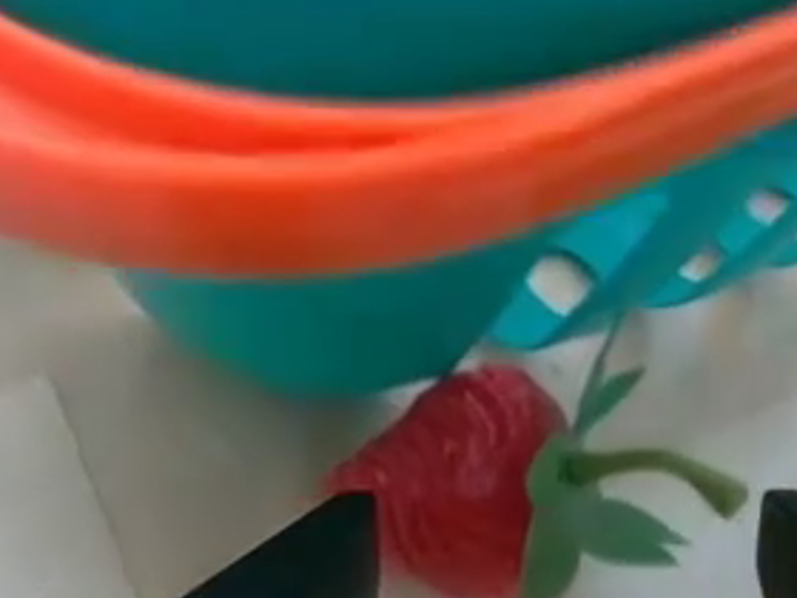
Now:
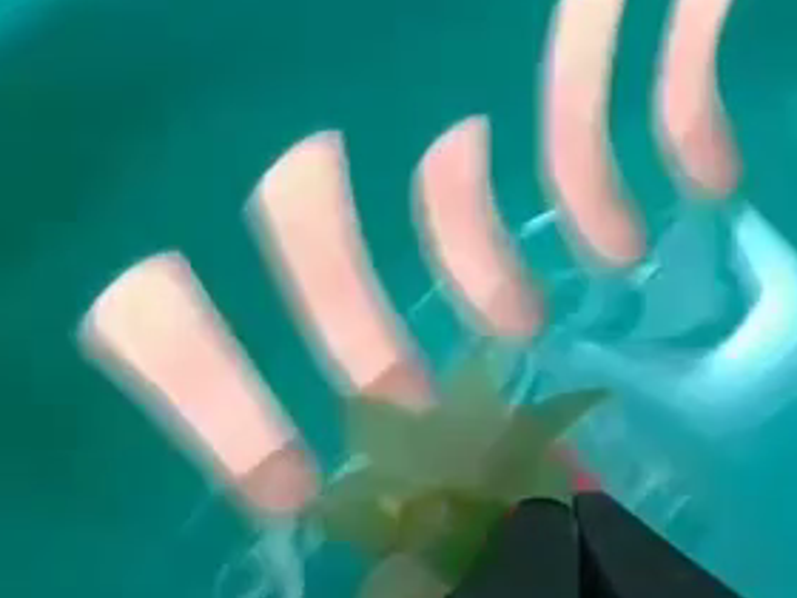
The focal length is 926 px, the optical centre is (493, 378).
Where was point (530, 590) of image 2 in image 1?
on the gripper
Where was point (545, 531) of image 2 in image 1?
on the gripper
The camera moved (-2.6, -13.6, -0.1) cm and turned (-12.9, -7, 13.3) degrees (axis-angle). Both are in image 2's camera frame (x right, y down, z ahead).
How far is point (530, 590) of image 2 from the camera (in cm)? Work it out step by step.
In image 1: it moves with the camera, so can't triangulate
Depth ≈ 7.9 cm
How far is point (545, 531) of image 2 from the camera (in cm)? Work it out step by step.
In image 1: it moves with the camera, so can't triangulate
Depth ≈ 9.3 cm
